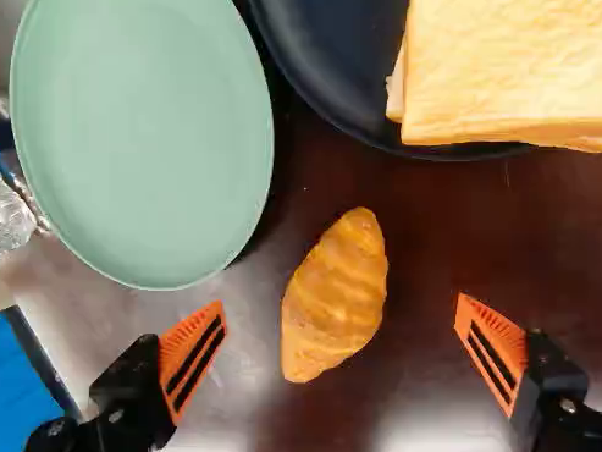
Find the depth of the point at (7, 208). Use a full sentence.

The point at (7, 208) appears at a camera distance of 0.308 metres.

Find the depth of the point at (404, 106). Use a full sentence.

The point at (404, 106) appears at a camera distance of 0.139 metres.

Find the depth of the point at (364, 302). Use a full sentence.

The point at (364, 302) appears at a camera distance of 0.179 metres.

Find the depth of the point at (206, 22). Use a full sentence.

The point at (206, 22) appears at a camera distance of 0.209 metres.

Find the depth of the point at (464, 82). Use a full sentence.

The point at (464, 82) appears at a camera distance of 0.126 metres.

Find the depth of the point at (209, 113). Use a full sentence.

The point at (209, 113) appears at a camera distance of 0.227 metres.

